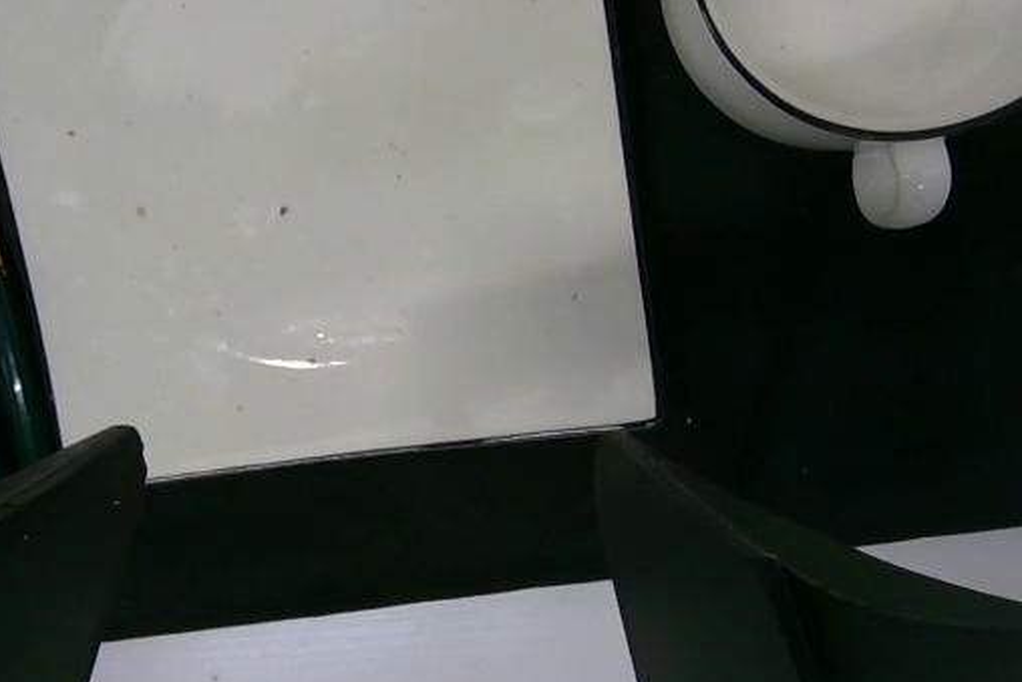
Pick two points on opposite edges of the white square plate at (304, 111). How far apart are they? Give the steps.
Real span ~ 20.9 cm
Opposite edges: (11, 186), (616, 111)
Span in the image = sqrt((616 - 11)**2 + (186 - 111)**2) = 610 px
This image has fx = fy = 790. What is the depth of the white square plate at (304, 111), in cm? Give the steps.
Depth = focal length * real span / span in the image = 790 * 20.9 / 610 = 27.1 cm
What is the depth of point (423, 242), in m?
0.261
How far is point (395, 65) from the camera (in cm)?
25.4
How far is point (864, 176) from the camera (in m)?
0.217
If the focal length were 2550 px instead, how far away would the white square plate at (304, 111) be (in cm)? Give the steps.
Depth = focal length * real span / span in the image = 2550 * 20.9 / 610 = 87.4 cm
